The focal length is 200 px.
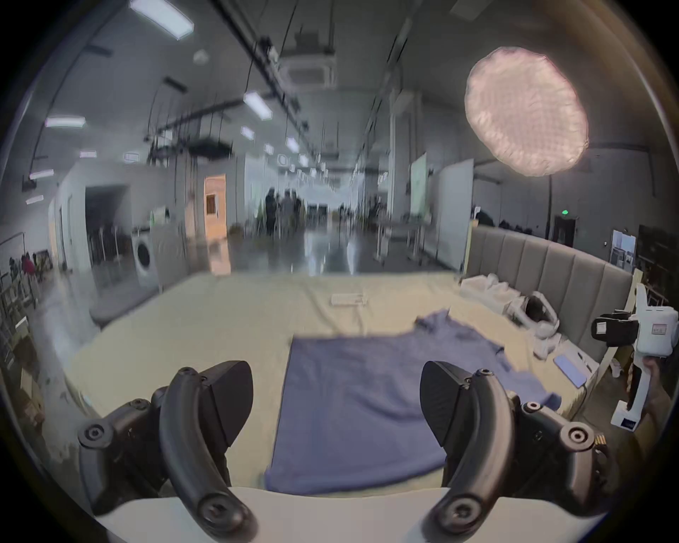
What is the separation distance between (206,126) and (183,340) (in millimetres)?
8006

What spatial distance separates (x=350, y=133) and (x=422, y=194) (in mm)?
4537

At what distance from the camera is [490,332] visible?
23.71 inches

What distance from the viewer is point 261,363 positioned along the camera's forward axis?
0.487 m

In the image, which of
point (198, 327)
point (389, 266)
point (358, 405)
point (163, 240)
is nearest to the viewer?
point (358, 405)

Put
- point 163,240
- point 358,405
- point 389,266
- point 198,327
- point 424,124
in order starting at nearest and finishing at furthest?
point 358,405, point 198,327, point 163,240, point 389,266, point 424,124

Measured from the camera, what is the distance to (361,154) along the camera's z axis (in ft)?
21.590

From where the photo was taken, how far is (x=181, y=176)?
5.183 metres

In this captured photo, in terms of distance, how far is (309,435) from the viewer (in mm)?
297

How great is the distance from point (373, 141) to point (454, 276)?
7081mm

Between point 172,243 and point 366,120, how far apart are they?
7.218 meters

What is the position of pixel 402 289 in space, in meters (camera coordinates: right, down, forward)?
(0.334, 0.091, 1.025)

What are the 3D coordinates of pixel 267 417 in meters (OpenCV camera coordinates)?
(-0.149, 0.300, 0.327)

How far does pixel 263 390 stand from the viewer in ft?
1.306

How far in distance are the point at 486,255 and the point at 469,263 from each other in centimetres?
19.6

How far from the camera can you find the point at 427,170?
3.617m

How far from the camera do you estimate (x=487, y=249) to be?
1.036 metres

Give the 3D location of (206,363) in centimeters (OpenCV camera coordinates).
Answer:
(-37.5, 25.6, 44.9)

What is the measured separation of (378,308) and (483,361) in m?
0.459

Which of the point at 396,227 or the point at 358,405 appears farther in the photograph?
the point at 396,227

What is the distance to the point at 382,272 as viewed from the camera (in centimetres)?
294.3

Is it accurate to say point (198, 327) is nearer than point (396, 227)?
Yes

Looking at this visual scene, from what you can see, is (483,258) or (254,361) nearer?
(254,361)
